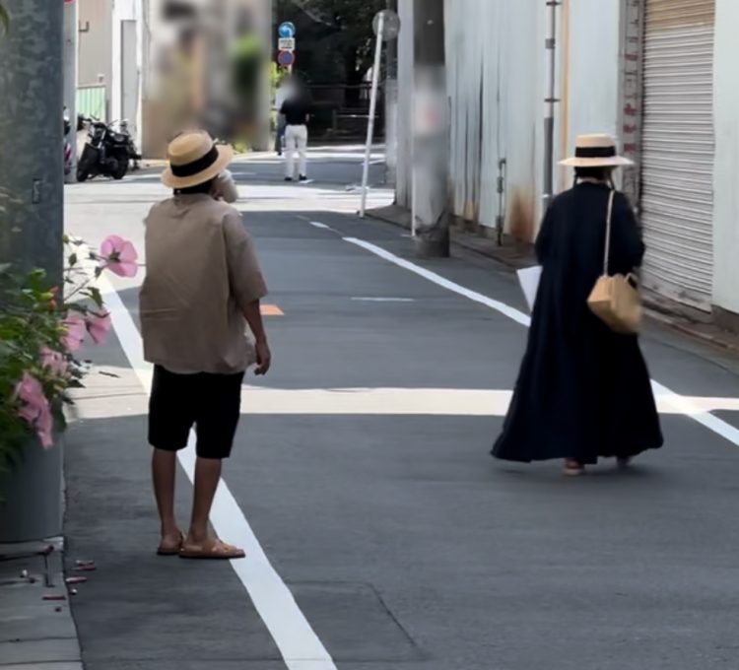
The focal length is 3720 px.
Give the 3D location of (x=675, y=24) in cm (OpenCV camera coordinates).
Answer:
(284, -289, 3457)

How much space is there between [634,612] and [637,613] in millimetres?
28

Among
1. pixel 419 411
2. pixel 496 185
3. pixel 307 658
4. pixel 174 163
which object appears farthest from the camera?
pixel 496 185

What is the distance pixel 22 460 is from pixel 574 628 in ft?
7.23

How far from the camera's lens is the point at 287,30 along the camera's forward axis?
19.7m

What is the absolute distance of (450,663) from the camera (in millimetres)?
12216

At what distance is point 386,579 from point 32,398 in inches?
110

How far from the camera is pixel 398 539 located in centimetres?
1571

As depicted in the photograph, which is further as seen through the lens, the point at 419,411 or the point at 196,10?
the point at 419,411

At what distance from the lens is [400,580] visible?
1432 centimetres

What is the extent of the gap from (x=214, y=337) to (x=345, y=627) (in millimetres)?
1989

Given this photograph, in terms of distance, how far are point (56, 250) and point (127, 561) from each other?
1269 mm

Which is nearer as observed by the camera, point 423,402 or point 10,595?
point 10,595

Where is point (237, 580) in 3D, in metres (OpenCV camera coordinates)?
(-0.50, 0.94, 14.24)

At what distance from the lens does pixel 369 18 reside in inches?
2871

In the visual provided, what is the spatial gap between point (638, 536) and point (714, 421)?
19.7 ft

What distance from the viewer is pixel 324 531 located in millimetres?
15949

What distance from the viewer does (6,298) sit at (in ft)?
41.8

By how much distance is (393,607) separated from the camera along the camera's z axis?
1356cm

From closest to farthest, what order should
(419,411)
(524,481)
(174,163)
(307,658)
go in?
(307,658), (174,163), (524,481), (419,411)

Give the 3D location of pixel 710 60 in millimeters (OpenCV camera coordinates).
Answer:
(2958, -2377, 32246)

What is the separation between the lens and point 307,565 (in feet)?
48.6
